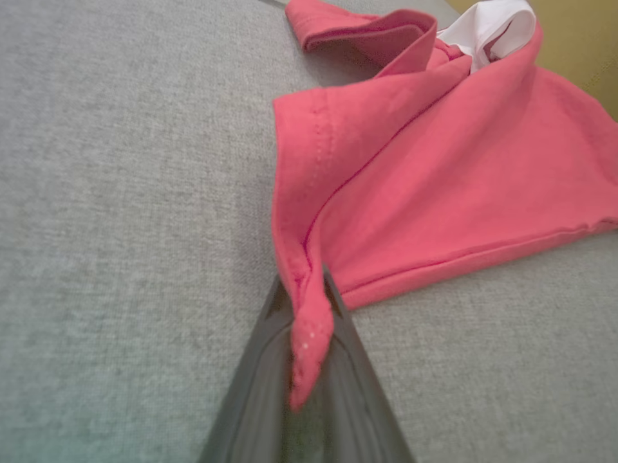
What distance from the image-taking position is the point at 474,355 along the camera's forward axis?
0.356 feet

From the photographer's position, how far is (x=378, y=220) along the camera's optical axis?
0.393 ft

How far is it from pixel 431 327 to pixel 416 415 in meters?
0.030

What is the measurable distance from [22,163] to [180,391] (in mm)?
78

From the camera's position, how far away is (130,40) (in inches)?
5.35

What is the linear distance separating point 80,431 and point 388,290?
0.299 feet

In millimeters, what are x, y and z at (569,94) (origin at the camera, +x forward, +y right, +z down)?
(258, 212, -112)

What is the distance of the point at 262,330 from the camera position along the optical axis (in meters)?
0.074

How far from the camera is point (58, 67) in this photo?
0.112 meters

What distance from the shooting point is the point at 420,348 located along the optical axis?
0.335 ft

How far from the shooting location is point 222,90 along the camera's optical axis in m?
0.137

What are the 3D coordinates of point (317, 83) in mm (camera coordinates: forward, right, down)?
(169, 5, -77)

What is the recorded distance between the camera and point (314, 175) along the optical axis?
10.2cm

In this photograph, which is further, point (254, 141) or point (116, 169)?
point (254, 141)

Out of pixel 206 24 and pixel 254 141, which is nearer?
pixel 254 141

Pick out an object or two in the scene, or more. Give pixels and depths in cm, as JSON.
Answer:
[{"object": "red hem", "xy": [308, 321], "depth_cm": 7.4}]

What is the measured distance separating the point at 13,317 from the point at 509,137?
24.9cm

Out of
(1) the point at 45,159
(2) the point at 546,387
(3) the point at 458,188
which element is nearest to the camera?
(1) the point at 45,159
